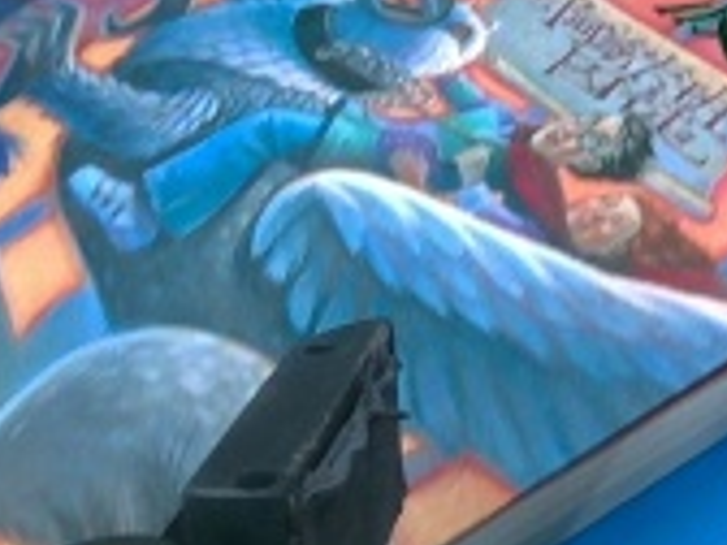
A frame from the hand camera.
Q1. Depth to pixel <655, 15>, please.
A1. about 7.4 inches

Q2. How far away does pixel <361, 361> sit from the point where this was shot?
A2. about 3.6 inches

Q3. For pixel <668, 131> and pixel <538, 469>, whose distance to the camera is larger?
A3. pixel <668, 131>

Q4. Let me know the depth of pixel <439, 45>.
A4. about 7.5 inches

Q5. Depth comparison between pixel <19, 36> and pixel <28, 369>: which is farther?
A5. pixel <19, 36>

